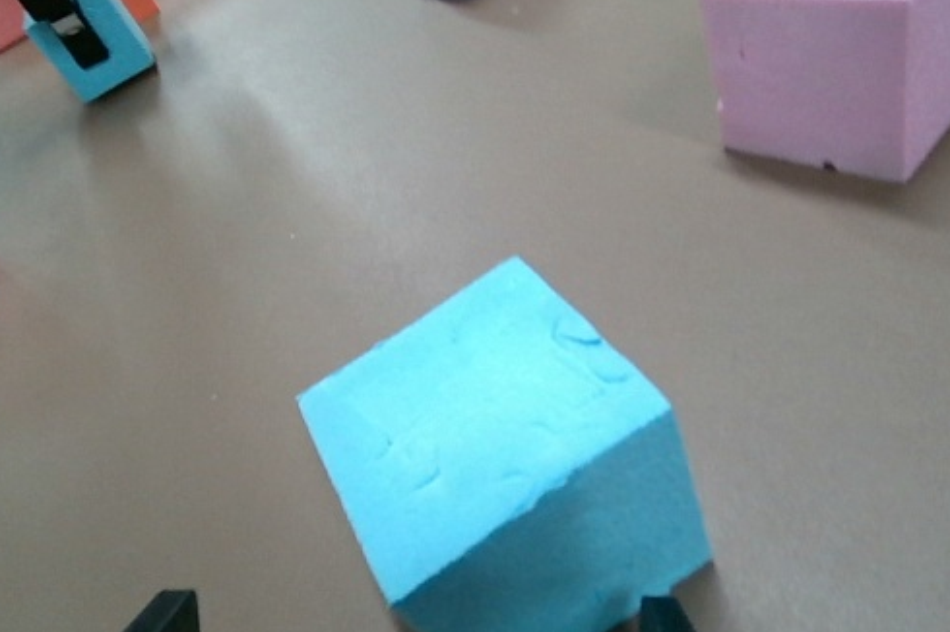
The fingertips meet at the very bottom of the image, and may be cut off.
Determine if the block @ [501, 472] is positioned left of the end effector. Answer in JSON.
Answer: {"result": false}
